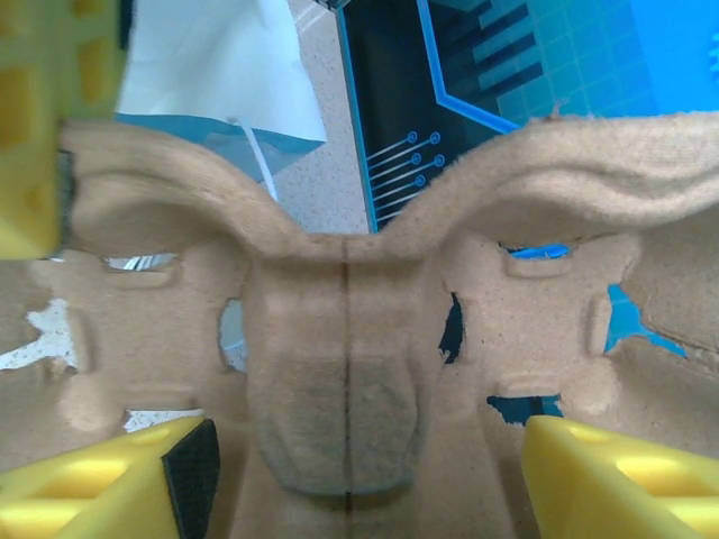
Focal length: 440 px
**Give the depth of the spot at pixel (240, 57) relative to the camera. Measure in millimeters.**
~240 mm

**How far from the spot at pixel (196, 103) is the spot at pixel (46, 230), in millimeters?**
~183 mm

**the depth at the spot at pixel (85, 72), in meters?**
~0.068 m

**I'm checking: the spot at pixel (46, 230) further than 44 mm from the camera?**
yes

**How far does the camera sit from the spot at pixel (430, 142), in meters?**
~0.678 m

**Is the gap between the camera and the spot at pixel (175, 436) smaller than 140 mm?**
yes

